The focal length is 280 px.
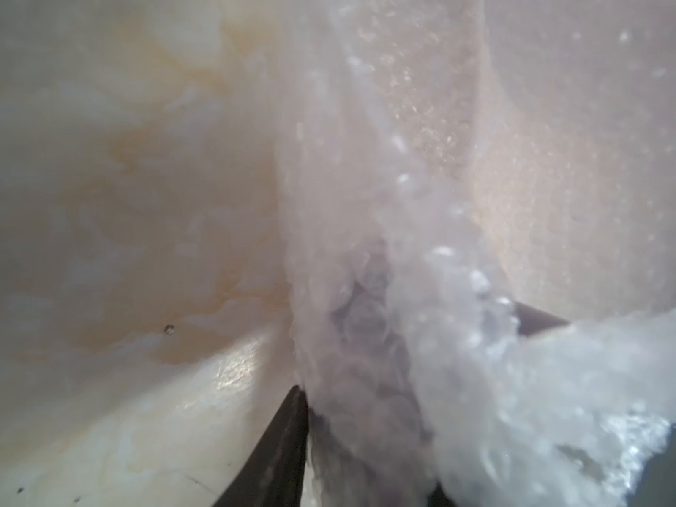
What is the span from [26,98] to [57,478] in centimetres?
12.0

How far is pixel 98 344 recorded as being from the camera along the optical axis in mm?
105

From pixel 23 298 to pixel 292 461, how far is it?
9.8cm

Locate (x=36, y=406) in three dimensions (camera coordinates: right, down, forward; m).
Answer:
(-0.101, 0.048, 0.102)

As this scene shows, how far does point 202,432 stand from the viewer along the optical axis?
0.124 m

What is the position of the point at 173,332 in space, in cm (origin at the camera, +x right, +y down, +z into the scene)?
(-6.3, 2.8, 11.3)

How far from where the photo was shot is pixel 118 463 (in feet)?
0.373

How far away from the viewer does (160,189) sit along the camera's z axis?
0.103m

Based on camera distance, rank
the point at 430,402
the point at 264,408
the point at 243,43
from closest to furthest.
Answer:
the point at 430,402 < the point at 243,43 < the point at 264,408

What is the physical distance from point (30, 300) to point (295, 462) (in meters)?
0.097

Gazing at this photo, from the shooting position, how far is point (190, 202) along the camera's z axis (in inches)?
4.23

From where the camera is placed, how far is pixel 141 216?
0.103m

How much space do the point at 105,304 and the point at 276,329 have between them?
0.062 metres

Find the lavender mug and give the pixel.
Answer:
(365,351)

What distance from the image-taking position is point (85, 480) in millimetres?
111

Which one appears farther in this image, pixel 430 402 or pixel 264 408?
pixel 264 408

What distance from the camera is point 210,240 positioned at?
112mm

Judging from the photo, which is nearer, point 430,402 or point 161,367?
point 430,402
